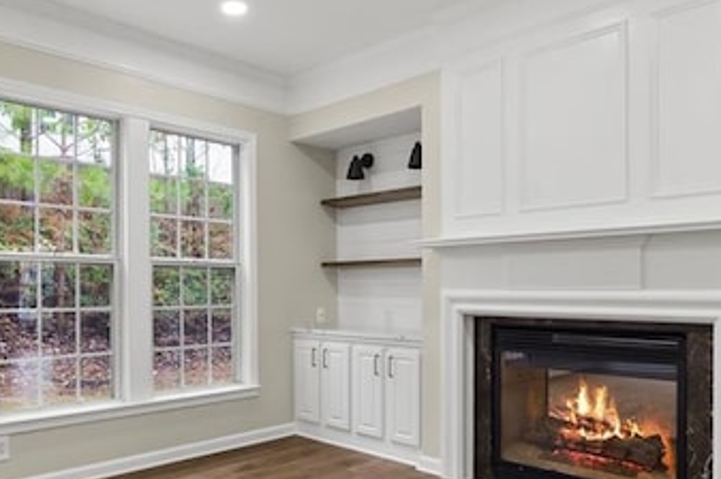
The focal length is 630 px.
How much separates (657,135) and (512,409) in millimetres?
1723

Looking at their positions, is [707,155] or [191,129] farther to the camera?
[191,129]

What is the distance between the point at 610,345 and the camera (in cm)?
336

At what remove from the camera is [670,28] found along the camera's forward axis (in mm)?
3212

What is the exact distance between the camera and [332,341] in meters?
4.83

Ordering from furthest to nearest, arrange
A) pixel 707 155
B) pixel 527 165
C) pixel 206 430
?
pixel 206 430 > pixel 527 165 > pixel 707 155

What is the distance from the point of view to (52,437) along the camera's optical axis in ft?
11.9

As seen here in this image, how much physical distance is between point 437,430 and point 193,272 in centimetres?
208

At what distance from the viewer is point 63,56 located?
12.7 feet

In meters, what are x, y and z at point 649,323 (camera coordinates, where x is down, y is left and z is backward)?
(0.43, -1.40, -3.21)

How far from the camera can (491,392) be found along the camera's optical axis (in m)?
3.84

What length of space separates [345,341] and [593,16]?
2643 millimetres

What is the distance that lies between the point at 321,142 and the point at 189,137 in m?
1.13

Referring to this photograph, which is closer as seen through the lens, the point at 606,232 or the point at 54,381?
the point at 606,232

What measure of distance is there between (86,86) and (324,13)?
5.13 ft

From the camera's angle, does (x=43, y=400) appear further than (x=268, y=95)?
No

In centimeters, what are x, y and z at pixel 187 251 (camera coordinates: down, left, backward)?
(10, 129, -459)

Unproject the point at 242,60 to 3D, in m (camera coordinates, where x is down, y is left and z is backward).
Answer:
(-1.32, 0.90, -4.81)

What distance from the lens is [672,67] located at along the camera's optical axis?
3.18m

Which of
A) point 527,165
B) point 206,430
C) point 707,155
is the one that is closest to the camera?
point 707,155

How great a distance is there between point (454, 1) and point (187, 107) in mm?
1945

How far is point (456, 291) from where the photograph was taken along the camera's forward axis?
3.91 metres

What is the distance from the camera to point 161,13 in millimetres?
3977
